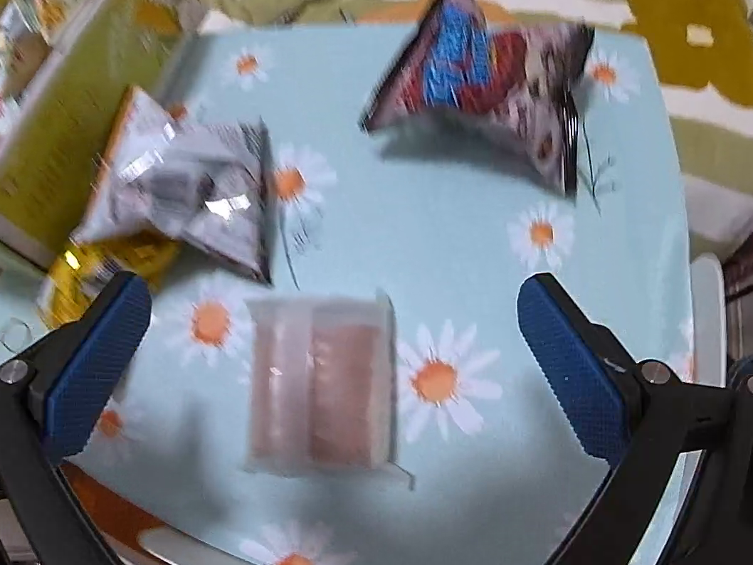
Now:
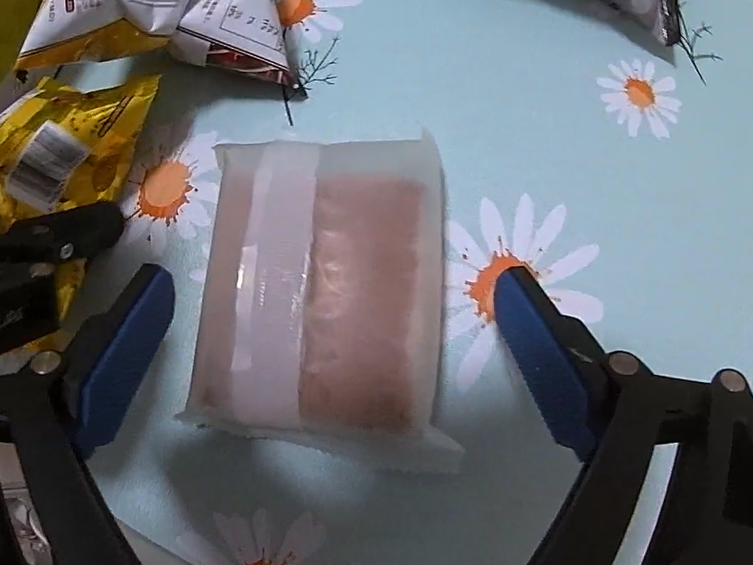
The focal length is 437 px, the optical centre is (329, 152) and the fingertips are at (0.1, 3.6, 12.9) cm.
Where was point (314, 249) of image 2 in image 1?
[312, 367]
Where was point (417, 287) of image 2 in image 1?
[374, 387]
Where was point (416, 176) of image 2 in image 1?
[372, 321]
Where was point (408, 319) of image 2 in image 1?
[370, 405]
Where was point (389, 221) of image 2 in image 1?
[356, 349]
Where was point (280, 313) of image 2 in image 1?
[295, 404]
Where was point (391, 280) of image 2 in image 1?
[359, 383]
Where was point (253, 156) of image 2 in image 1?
[271, 313]
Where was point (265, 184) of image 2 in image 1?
[281, 332]
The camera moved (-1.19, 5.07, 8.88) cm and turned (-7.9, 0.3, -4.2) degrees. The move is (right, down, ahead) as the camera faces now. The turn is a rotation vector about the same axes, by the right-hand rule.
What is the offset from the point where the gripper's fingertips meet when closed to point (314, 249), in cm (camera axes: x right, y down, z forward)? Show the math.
Same point in image 1: (312, 367)
Lens distortion: too large to triangulate
Depth by eye ≈ 11.8 cm
Right of the camera = (x - centre x) * depth / focal length = (314 - 329) * 11.8 / 437 = -0.4 cm
Down from the camera = (y - centre y) * depth / focal length = (249 - 152) * 11.8 / 437 = 2.6 cm
From the fingertips = (right, down, depth) - fingertips = (-0.4, 2.6, 11.8) - (0.1, 3.6, 12.9) = (-0.5, -1.0, -1.1) cm
Between the fingers? maybe
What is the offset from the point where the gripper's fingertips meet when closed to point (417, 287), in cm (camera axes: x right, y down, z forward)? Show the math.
Same point in image 1: (374, 387)
Lens distortion: large, but it has little effect on this depth
Without the rotation = (374, 387) rotated by (7.9, -0.3, 4.2) degrees = (355, 317)
Parallax in x = 355 - 417 = -62 px
Pixels from centre = 355 - 329 = 26 px
Depth = (focal length * move right - pixels from centre * move ahead) / parallax = (437 * (-1.19) - 26 * 8.88) / (-62) = (-520.03 - 230.88) / (-62) = -750.91 / (-62) = 12.1 cm
Right of the camera ≈ 2.5 cm
Down from the camera ≈ 3.9 cm
From the fingertips = (right, down, depth) - fingertips = (2.5, 3.9, 12.1) - (0.1, 3.6, 12.9) = (2.4, 0.3, -0.8) cm
Between the fingers? maybe
